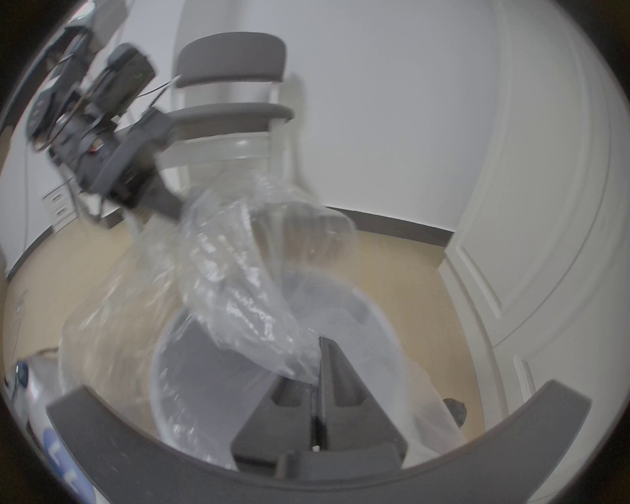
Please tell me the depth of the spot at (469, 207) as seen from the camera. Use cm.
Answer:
Roughly 43.1 centimetres.
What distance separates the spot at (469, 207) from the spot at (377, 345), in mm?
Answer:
Roughly 588 millimetres.
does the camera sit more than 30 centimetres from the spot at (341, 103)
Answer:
Yes.
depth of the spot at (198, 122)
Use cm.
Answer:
Roughly 18.9 centimetres.
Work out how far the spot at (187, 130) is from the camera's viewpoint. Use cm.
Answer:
Roughly 20.1 centimetres.
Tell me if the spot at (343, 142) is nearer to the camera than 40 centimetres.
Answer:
No.
